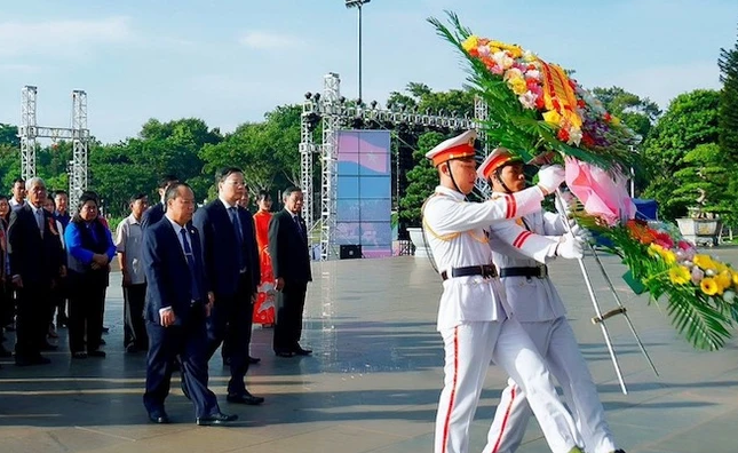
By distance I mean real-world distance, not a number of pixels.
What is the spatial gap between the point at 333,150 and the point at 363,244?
10.7ft

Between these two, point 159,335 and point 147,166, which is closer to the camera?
point 159,335

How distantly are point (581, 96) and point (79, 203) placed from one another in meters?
5.75

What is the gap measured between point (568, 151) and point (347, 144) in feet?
83.9

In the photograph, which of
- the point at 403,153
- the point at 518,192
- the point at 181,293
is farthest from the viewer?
the point at 403,153

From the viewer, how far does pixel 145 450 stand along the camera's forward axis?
4939 millimetres

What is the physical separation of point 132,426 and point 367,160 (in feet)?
79.6

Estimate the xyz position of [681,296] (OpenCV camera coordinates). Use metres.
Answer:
(1.45, 0.33, 4.12)

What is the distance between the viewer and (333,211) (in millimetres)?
29745

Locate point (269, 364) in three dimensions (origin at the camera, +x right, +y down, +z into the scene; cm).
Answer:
(-87, 121, 786)

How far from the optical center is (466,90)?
4.46 metres

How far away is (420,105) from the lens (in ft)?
162

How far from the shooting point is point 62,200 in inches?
398

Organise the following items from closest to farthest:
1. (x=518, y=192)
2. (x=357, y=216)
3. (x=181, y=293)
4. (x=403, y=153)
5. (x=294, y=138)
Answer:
(x=518, y=192)
(x=181, y=293)
(x=357, y=216)
(x=403, y=153)
(x=294, y=138)

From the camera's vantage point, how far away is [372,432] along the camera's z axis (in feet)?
17.4

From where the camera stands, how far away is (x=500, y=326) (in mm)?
4207

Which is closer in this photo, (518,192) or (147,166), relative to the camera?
(518,192)

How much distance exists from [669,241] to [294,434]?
8.08 ft

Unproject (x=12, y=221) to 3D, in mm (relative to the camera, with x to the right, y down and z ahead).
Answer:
(-3131, -45, 7907)

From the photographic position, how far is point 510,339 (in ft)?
13.7

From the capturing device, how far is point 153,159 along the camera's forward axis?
60924 millimetres

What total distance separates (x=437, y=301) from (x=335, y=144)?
1692cm

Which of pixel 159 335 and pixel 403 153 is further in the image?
pixel 403 153
